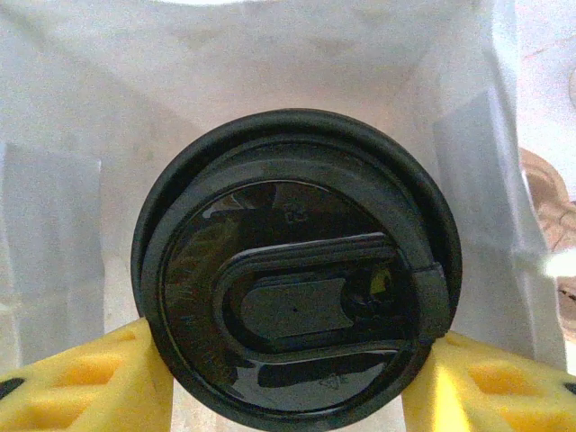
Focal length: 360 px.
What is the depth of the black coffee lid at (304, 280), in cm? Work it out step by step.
Real span: about 7.8 cm
Opposite edges: (225, 124), (371, 411)
Span in the image = sqrt((371 - 225)^2 + (411 - 124)^2) = 322 px
Depth = focal length * real span / span in the image = 360 * 7.8 / 322 = 8.7 cm
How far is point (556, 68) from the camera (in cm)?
31.3
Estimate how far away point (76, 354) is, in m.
0.073
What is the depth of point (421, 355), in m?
0.078
